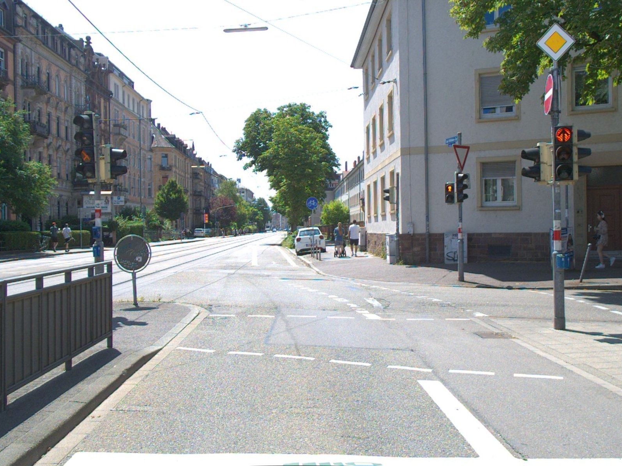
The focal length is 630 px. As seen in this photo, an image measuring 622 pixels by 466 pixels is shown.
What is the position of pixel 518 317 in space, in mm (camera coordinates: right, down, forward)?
(3663, 1430, 11146)

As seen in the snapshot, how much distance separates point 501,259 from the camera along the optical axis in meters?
22.2

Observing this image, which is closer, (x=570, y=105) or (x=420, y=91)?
(x=570, y=105)

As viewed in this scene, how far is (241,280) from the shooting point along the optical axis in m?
18.6

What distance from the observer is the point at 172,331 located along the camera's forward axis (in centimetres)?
912

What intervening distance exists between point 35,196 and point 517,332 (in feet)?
109

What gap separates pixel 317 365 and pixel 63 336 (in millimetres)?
2900

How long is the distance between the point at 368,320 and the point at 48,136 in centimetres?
5253

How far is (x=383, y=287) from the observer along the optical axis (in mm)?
16314

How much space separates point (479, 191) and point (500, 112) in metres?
5.53

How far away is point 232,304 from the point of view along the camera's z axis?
12.4 meters

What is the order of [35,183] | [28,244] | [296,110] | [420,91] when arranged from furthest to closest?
[296,110], [28,244], [35,183], [420,91]

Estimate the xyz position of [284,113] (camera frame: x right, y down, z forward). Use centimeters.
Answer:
(-265, -1138, 6278)

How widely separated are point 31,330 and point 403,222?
62.6ft

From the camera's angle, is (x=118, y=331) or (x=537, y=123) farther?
(x=537, y=123)

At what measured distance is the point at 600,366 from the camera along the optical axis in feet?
23.8

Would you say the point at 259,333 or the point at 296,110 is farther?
the point at 296,110

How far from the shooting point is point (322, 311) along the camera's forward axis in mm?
11672

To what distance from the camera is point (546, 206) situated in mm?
21689

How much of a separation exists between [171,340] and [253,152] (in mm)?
53328

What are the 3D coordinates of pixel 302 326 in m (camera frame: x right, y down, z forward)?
(-0.13, 1.42, 9.98)

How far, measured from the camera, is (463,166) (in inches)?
723

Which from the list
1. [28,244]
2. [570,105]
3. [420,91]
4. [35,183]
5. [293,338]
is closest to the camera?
[293,338]
